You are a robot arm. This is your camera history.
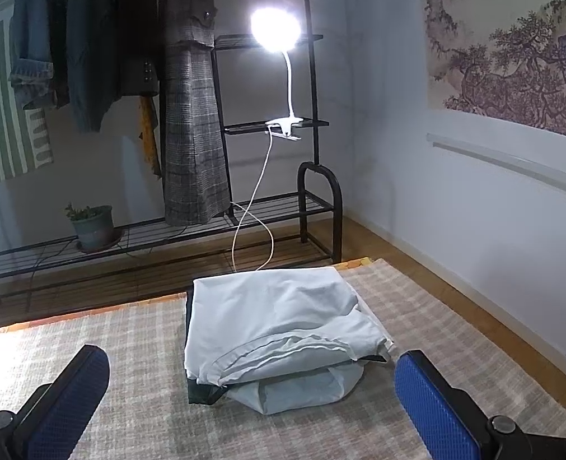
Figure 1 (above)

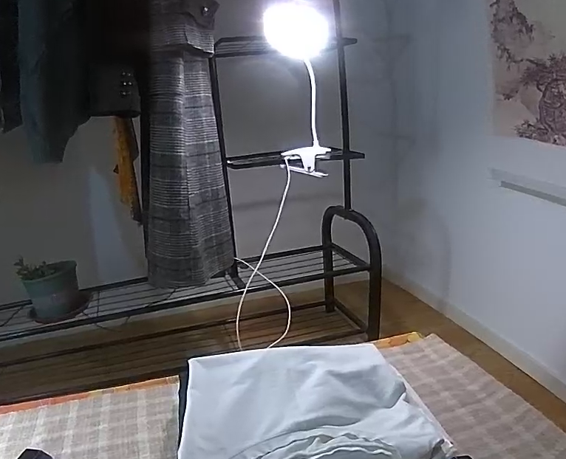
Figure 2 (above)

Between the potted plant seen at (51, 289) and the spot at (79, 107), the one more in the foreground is the spot at (79, 107).
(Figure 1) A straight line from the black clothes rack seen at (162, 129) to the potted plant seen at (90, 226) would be three hundred ninety-one millimetres long.
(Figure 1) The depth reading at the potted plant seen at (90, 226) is nine hundred sixty-four millimetres.
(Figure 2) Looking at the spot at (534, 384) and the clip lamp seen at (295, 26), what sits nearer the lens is the clip lamp seen at (295, 26).
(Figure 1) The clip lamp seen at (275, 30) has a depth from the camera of seven hundred seventy-two millimetres.
